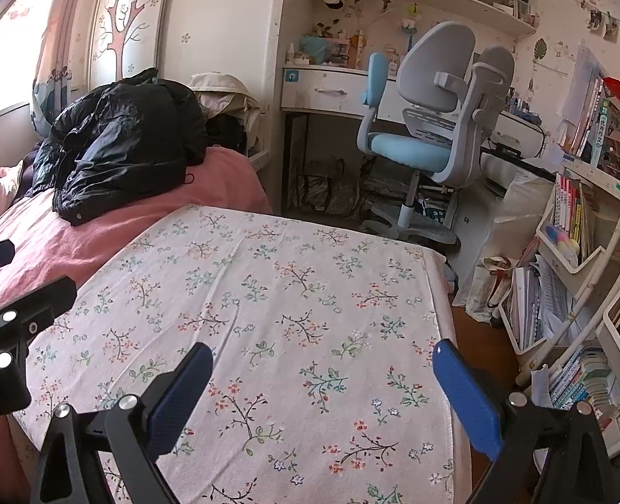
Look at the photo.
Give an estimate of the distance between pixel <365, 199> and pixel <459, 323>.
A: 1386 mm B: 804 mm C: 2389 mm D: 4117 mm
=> B
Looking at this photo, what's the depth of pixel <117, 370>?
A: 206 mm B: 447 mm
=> A
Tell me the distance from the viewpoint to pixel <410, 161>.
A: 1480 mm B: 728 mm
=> B
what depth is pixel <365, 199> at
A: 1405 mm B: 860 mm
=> A
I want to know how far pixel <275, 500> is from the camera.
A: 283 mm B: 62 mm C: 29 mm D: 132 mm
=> D
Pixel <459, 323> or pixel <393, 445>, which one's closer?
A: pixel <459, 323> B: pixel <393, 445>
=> B
